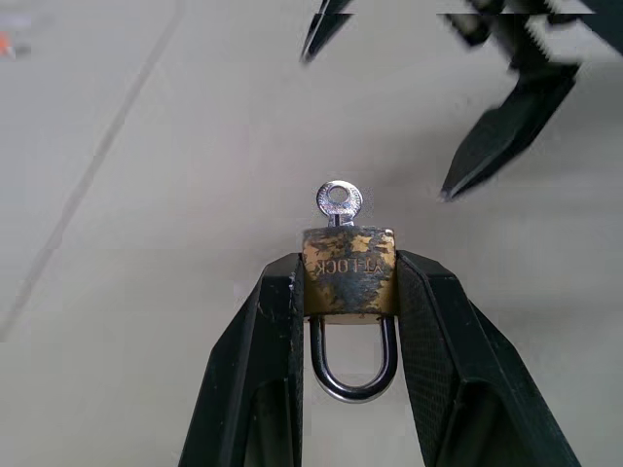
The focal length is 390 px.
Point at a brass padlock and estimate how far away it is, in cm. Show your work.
Pixel: (348, 260)
Edges: (348, 183), (352, 401)
Span in the image = sqrt((352 - 348)^2 + (401 - 183)^2) = 218 px
Physical span: about 5.5 cm
Depth = focal length * physical span / span in the image = 390 * 5.5 / 218 = 9.8 cm
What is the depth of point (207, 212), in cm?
18.4
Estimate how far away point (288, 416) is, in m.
0.061
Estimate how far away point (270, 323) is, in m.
0.067
